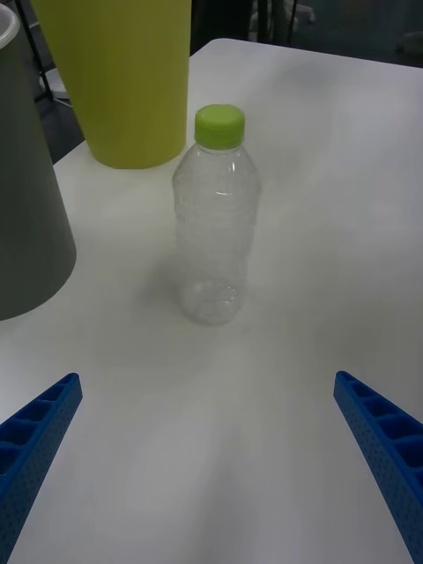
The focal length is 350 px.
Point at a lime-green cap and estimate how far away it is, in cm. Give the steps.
Position in the image: (215, 126)
Edges: (195, 126), (244, 126)
Size in the image = 244 - 195 = 49 px
Actual size ~ 3.0 cm
Distance = focal length * actual size / size in the image = 350 * 3.0 / 49 = 21.4 cm
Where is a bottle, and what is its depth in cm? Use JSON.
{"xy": [216, 192], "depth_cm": 23.0}
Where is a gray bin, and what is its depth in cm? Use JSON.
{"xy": [37, 248], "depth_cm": 32.8}
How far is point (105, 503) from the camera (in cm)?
25.9
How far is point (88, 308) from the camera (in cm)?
36.7
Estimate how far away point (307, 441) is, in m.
0.286
